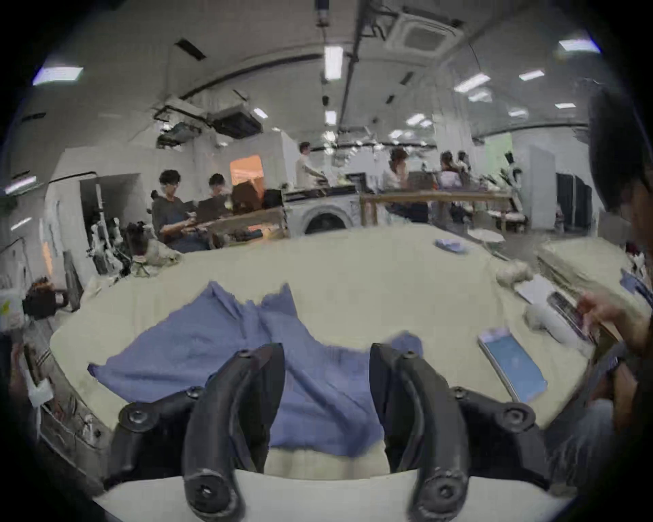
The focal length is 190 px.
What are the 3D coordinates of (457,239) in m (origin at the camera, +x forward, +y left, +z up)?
(0.751, -0.597, 0.102)

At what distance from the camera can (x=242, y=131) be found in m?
4.71

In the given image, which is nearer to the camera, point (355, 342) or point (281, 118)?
point (355, 342)

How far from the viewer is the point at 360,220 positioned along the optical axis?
1492 mm

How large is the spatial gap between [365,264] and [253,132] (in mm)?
6598

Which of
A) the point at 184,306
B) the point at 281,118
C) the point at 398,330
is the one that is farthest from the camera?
the point at 281,118

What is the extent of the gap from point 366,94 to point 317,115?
2.18 m

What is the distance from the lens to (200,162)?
189.19 inches

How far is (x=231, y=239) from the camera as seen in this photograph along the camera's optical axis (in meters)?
2.13

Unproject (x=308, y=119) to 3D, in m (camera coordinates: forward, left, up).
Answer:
(6.204, 0.706, 5.538)

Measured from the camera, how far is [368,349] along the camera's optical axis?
28.9cm

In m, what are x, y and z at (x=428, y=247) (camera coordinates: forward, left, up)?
(0.688, -0.399, 0.052)

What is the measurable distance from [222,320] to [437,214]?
8.077 ft

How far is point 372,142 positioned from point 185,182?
23.219ft

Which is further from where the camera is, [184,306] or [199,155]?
[199,155]

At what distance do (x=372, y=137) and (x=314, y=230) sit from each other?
7.42m

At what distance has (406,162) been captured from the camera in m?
2.00

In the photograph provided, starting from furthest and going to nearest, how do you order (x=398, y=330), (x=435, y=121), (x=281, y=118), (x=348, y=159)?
(x=348, y=159) > (x=281, y=118) > (x=435, y=121) > (x=398, y=330)

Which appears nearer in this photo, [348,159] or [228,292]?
[228,292]

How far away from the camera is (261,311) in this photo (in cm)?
38.1

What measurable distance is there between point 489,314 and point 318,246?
0.73 meters

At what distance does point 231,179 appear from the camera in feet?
18.43

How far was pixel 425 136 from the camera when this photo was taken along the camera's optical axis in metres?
5.90
